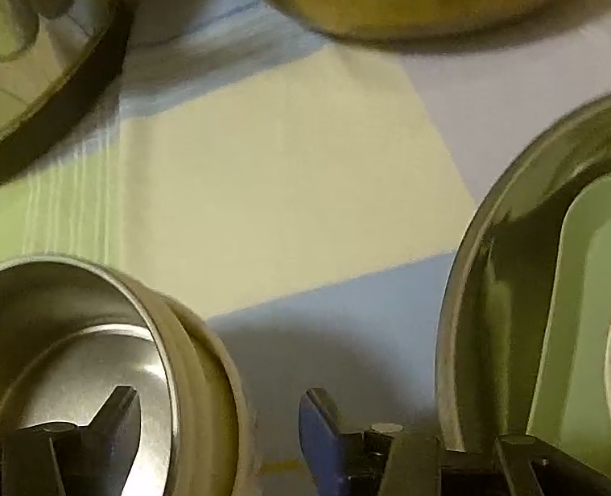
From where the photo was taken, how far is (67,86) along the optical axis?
352 mm

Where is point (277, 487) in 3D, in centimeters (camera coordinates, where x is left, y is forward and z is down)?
(0.9, 21.0, 8.8)

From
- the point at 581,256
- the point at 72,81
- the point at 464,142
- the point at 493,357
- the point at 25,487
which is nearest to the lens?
the point at 25,487

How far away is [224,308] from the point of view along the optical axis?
0.859ft

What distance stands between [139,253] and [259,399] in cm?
10.9

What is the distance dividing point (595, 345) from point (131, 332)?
15.6cm

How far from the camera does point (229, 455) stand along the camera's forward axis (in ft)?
0.413

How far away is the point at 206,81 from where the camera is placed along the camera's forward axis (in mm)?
348

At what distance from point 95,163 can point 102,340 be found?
0.669ft

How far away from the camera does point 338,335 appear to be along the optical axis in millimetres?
237

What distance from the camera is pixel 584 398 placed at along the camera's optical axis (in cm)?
18.6

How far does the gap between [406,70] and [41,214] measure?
0.228 metres

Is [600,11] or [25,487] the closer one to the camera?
[25,487]

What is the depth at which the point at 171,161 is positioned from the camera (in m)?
0.322

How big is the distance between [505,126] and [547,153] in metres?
0.059

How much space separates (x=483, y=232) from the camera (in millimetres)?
199

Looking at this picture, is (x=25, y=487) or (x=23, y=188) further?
(x=23, y=188)

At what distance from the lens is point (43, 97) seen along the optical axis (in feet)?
1.128

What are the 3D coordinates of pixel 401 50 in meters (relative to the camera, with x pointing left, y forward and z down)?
(-0.053, 0.309, -0.105)

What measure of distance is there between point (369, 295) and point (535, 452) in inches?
6.11

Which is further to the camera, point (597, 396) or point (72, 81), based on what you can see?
point (72, 81)

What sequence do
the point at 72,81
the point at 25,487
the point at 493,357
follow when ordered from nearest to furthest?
the point at 25,487 → the point at 493,357 → the point at 72,81

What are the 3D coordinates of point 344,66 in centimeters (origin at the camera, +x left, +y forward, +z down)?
(-2.3, 31.6, -9.8)
